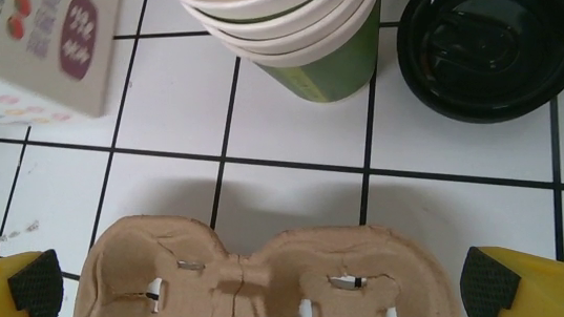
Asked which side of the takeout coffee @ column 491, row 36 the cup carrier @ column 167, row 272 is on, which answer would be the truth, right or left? Left.
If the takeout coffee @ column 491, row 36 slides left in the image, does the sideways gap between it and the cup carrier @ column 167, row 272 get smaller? Yes.
